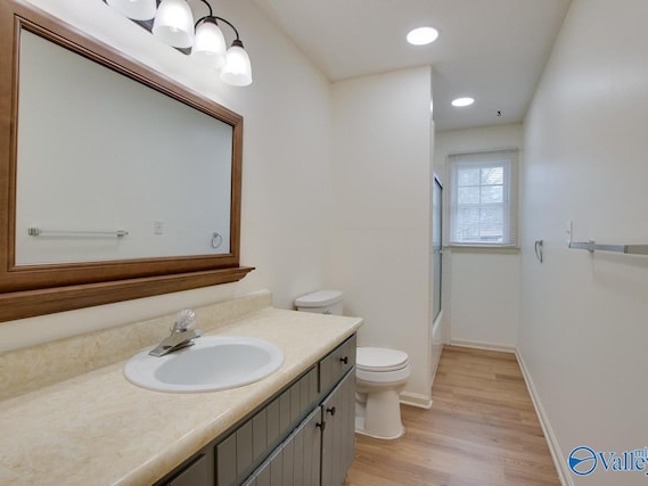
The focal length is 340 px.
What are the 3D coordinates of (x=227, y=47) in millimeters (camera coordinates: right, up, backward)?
(-450, 908, -1584)

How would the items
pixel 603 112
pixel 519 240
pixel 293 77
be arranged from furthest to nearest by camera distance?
pixel 519 240
pixel 293 77
pixel 603 112

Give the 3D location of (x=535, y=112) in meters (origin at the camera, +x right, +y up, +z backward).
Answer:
(1.68, 1.04, -2.79)

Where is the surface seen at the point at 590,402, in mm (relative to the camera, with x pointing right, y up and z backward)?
(1076, -645, -1423)

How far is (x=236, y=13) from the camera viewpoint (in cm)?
165

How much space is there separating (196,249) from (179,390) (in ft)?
2.24

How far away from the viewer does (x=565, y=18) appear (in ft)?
6.26

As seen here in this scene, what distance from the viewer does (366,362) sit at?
7.11 ft

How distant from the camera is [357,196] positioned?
2682 mm

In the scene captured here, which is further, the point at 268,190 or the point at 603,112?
the point at 268,190

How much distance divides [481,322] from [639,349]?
119 inches

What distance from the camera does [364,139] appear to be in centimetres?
265

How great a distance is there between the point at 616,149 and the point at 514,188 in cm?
271

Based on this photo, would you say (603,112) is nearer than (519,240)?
Yes

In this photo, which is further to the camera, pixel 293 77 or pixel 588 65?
pixel 293 77

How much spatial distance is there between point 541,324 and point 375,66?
7.15 ft

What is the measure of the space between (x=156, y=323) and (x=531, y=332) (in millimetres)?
2889

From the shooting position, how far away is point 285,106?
2.09 m

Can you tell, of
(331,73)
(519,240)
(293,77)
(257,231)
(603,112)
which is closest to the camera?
(603,112)

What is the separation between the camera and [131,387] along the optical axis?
90 centimetres

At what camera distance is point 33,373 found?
871 mm

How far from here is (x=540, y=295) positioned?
2545 mm

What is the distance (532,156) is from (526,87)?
21.9 inches
